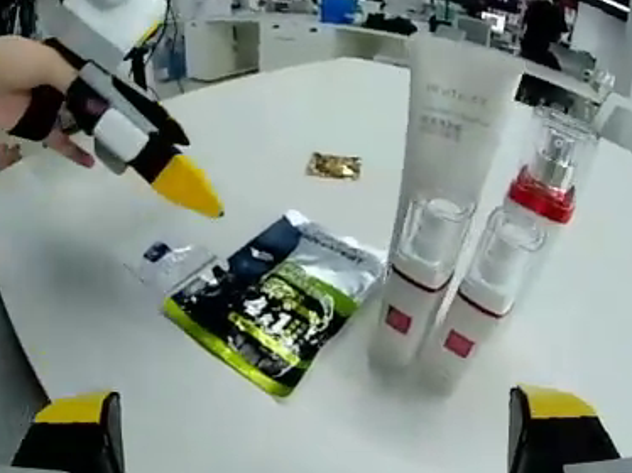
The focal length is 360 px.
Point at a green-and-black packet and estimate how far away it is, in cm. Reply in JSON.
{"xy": [272, 304], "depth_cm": 25.4}
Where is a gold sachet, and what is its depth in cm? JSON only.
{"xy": [332, 166], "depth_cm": 44.4}
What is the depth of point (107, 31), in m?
0.17
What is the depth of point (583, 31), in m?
3.80
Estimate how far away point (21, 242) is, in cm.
29.6
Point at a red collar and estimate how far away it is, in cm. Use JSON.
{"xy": [543, 196], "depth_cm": 15.4}
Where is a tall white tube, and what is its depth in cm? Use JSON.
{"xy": [457, 115], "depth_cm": 16.9}
